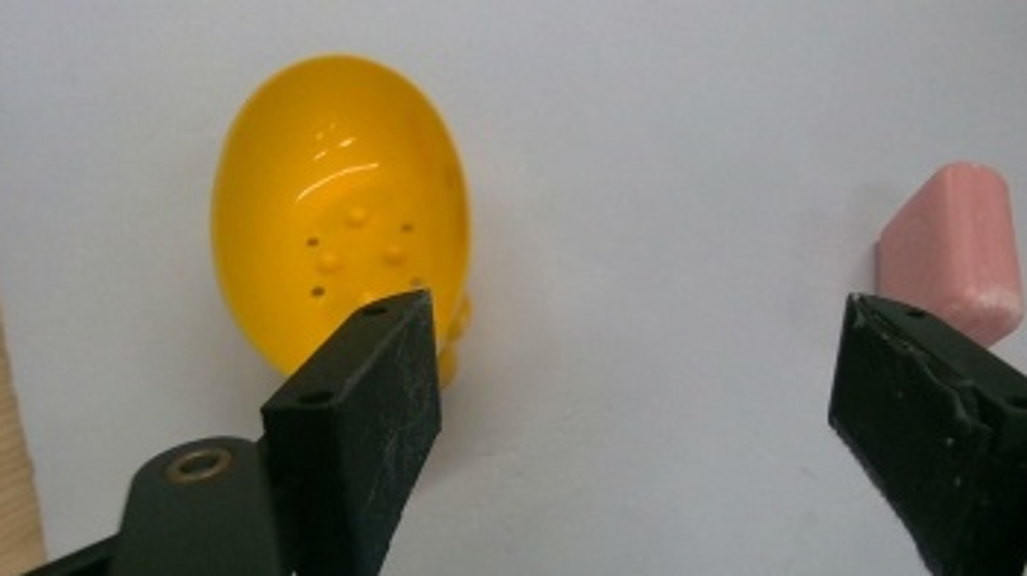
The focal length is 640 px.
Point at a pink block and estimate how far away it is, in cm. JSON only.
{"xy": [955, 264], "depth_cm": 22.8}
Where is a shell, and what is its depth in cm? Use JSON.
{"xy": [340, 220], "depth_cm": 22.0}
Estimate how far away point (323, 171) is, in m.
0.222
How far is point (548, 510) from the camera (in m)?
0.210
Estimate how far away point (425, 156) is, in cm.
22.2
